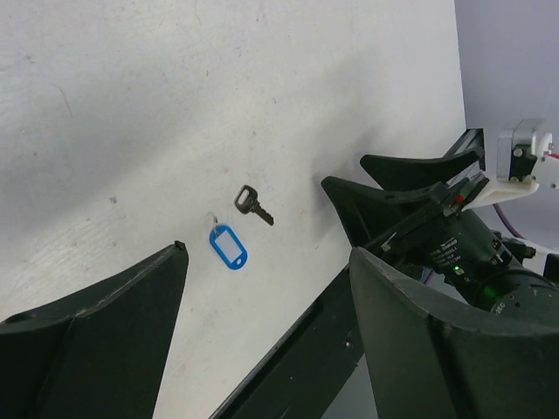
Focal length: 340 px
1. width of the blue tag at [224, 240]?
~2.2 cm
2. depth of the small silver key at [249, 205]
~31.5 cm
